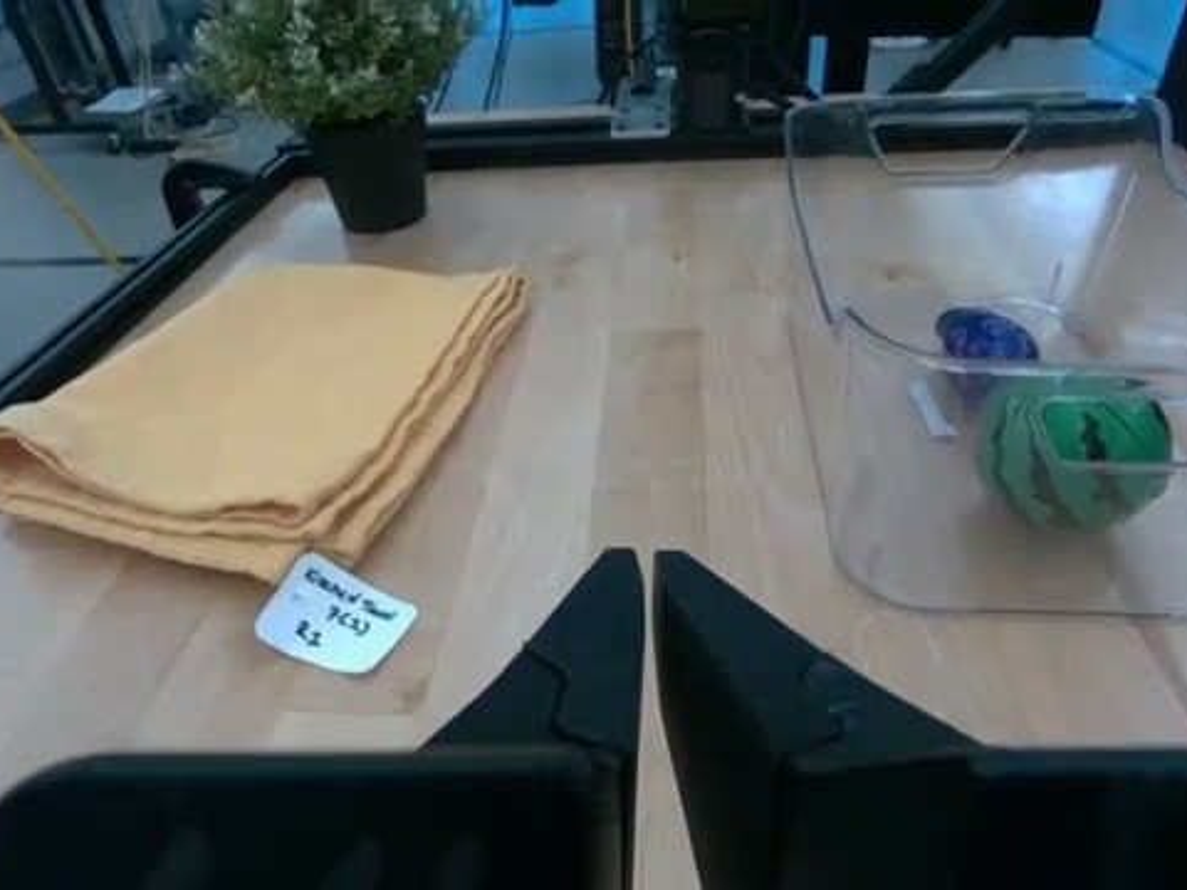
- How wide do my fingers need to spread to hold the small paper tag seen at column 332, row 621? I need it in millimeters.
- ~33 millimetres.
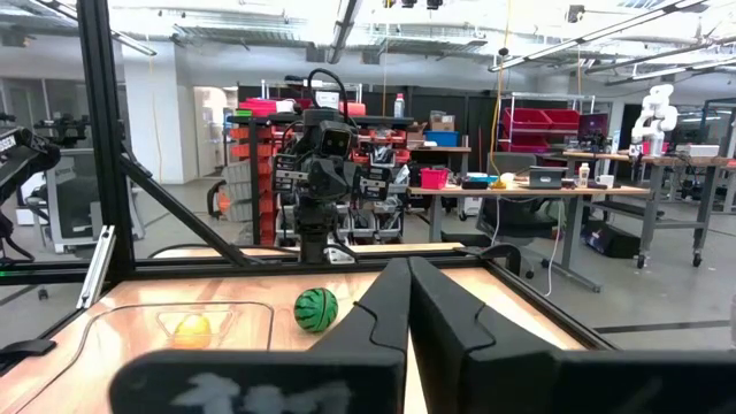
- How wide do my fingers need to spread to hold the ball seen at column 315, row 305? I need it in millimeters.
- ~61 millimetres.
